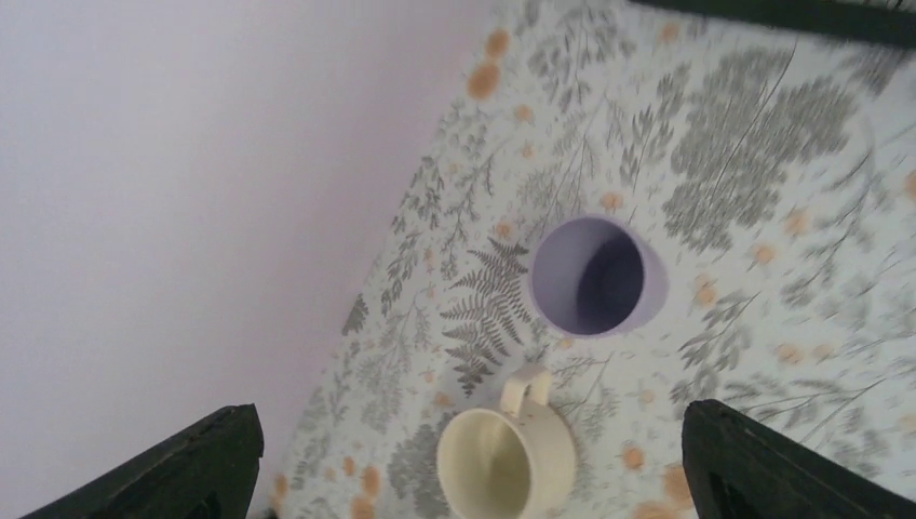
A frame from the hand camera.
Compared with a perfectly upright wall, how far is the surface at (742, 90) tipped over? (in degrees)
Around 90 degrees.
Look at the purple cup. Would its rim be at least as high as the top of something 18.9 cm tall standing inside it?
Nope.
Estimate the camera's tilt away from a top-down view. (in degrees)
Around 38 degrees.
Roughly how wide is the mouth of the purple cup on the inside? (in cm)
Around 7.1 cm.
